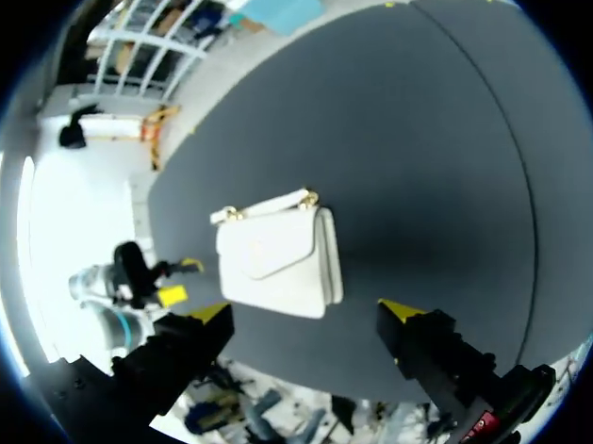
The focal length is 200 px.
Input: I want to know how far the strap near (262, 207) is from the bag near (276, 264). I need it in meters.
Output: 0.115
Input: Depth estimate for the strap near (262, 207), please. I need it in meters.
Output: 0.329
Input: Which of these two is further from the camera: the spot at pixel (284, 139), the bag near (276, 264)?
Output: spot at pixel (284, 139)
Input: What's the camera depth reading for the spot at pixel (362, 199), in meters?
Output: 0.241
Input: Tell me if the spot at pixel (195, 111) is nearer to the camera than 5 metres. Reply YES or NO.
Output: YES.
